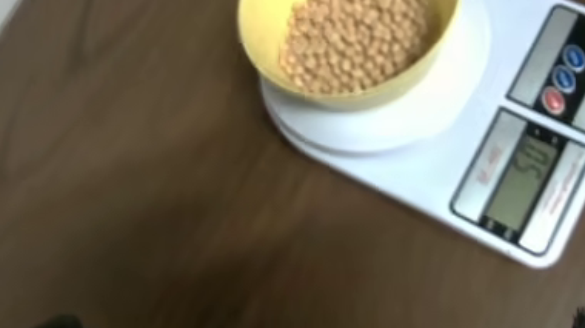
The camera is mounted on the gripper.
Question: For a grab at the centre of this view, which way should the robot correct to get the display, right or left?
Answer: Right

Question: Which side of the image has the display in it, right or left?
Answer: Right

